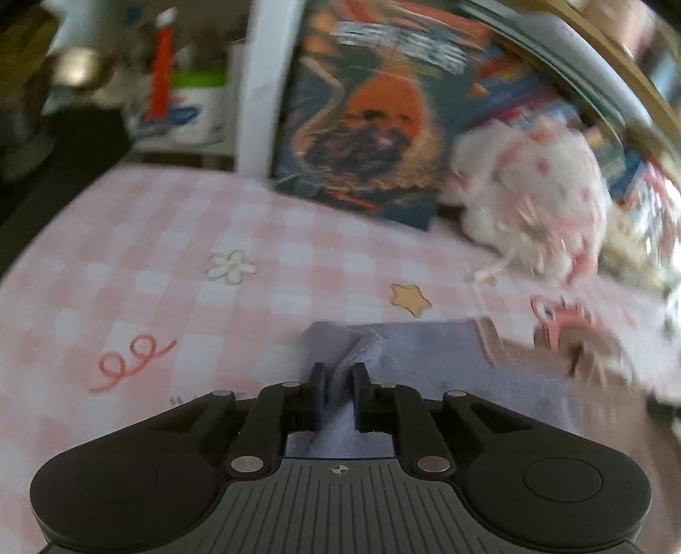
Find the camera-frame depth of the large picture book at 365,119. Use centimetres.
26.4
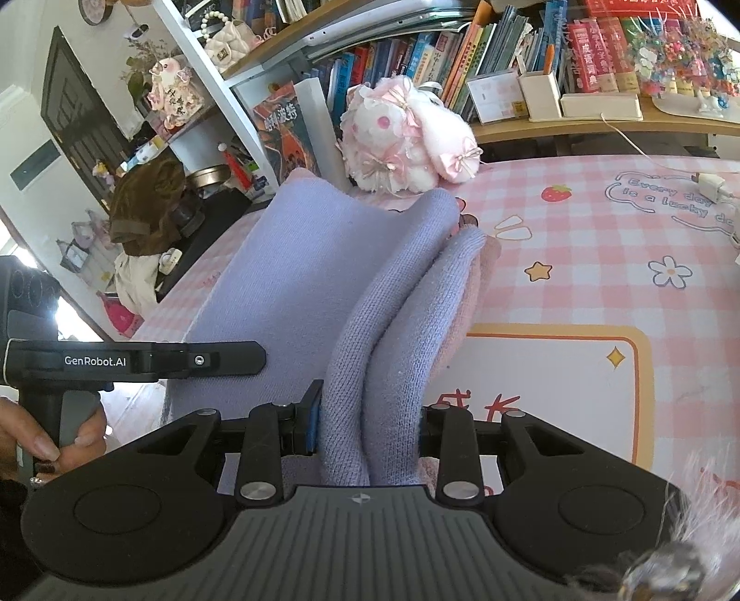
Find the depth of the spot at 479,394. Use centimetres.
22.4
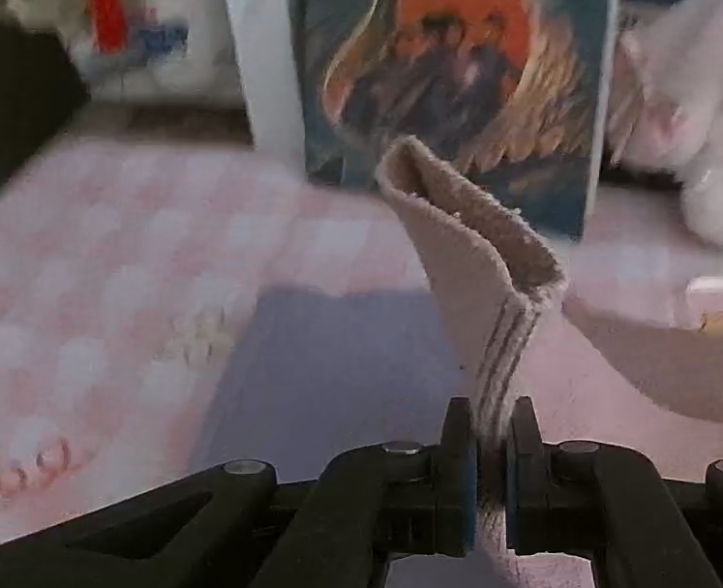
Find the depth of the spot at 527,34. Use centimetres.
30.5
